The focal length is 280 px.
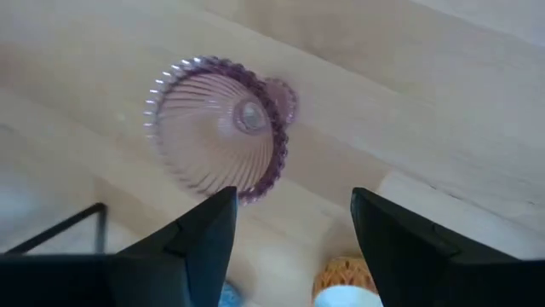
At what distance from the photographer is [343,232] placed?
219 millimetres

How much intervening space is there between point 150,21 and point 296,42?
11.6 cm

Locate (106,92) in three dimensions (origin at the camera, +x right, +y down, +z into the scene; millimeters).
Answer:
(-147, -54, 245)

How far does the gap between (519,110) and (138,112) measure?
0.898 feet

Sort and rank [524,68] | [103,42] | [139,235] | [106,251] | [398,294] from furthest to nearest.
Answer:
[106,251] → [139,235] → [103,42] → [524,68] → [398,294]

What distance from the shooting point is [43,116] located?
280mm

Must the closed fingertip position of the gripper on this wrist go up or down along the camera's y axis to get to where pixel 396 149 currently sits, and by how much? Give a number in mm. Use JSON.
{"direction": "up", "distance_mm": 21}

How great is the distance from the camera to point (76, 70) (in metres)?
0.25

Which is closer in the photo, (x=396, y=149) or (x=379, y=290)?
(x=379, y=290)

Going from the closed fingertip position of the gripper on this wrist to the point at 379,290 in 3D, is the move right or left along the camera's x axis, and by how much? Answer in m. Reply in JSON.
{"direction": "right", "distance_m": 0.023}

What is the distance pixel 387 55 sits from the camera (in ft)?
0.56

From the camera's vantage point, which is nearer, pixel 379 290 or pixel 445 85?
pixel 379 290

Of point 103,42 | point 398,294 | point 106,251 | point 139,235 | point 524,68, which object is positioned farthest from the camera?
point 106,251

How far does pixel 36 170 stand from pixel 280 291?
30.3cm

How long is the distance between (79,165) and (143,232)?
9.6 centimetres

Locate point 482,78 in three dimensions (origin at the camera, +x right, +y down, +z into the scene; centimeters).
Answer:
(12.3, -4.3, 15.9)

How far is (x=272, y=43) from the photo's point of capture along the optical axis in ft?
0.62

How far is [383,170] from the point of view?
194 mm

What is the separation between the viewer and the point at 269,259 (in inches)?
9.86

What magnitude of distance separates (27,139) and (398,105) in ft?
1.21

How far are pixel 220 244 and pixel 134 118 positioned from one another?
0.659 ft

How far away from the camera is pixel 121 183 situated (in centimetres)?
27.6

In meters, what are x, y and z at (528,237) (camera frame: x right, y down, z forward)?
(0.168, 0.055, 0.179)

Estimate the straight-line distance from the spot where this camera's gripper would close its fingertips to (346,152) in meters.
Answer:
0.10

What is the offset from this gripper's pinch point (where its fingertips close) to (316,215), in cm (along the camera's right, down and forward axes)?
(2.6, 3.2, 11.2)

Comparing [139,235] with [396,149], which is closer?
[396,149]

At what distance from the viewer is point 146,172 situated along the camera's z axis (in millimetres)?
261
